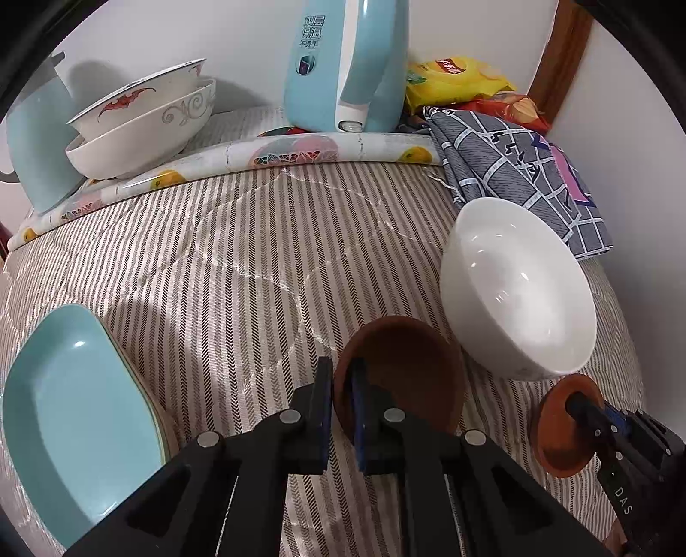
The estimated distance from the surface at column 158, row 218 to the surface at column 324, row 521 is 26 cm.
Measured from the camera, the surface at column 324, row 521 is 9 cm away.
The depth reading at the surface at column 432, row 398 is 13 cm.
